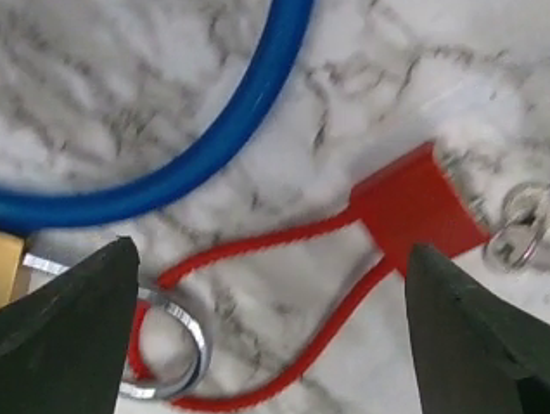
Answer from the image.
1. What's the distance from my viewpoint to the spot at pixel (191,125) in cm? Tell me briefly.
Roughly 21.6 centimeters.
2. I need the actual distance from the spot at pixel (108,210) to the spot at pixel (498,312), not the on-screen one. Use cm. Answer in a sentence.
I'd say 15.0 centimeters.
3. Measured from the camera, is the spot at pixel (498,312) farther than the spot at pixel (490,37)? (Y/N)
N
4. What depth would a depth sensor at the camera report for the spot at pixel (239,246) in cm? Answer in a sentence.
I'd estimate 22.8 centimeters.
